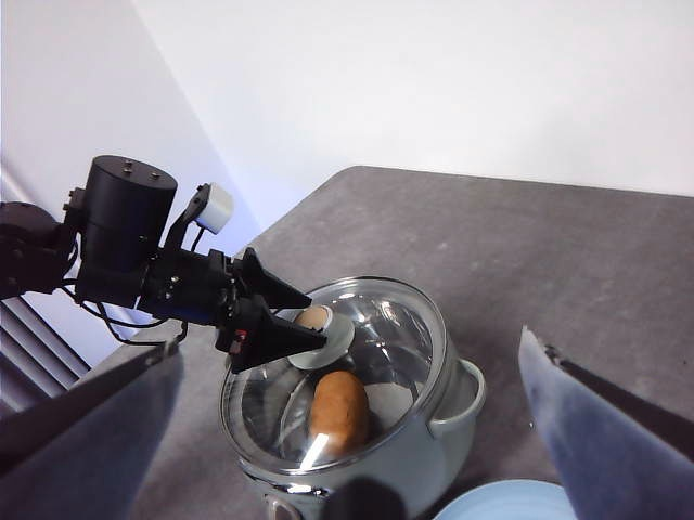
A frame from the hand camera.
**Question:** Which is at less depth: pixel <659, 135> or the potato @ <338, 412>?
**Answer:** The potato @ <338, 412>

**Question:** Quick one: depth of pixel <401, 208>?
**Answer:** 93 cm

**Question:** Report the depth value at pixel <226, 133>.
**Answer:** 154 cm

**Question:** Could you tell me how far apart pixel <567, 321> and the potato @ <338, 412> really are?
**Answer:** 30 cm

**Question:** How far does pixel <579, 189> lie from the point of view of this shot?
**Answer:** 79 cm

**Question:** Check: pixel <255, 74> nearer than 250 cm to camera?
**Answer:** Yes

